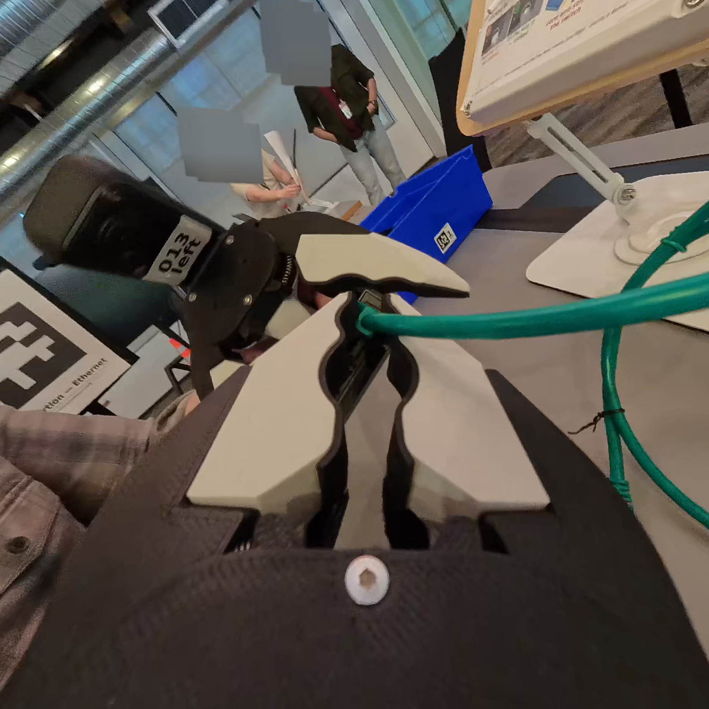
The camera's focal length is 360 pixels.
The surface at <639, 62> is at a depth of 0.174 m.
Out of the surface at <581, 109> and the surface at <362, 306>, the one further from the camera is the surface at <581, 109>.
Comparing how far the surface at <316, 558> and the surface at <114, 184> are from the camera, the farther is the surface at <114, 184>.
The depth at the surface at <370, 83> is 2.737 m.
The depth at the surface at <570, 343> is 0.287 m.
